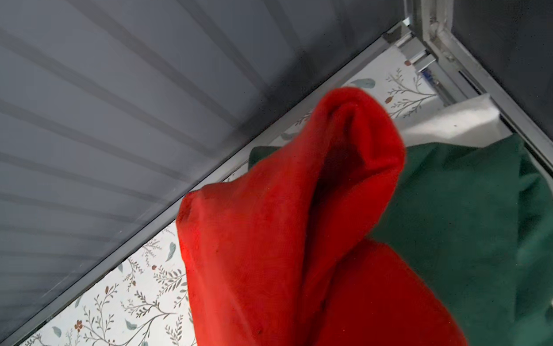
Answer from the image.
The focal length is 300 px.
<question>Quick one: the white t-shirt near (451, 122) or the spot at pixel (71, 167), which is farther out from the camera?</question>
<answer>The spot at pixel (71, 167) is the more distant one.</answer>
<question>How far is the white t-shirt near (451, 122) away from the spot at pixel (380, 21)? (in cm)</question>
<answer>I'd say 16.4 cm.</answer>
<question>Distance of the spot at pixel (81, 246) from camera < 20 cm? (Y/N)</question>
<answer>N</answer>
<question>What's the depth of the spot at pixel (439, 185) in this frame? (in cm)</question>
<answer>Around 22.7 cm.</answer>
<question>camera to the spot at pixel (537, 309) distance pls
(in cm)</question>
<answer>It's about 18.5 cm away.</answer>
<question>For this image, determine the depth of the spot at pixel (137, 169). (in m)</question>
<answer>Looks like 0.391 m.</answer>
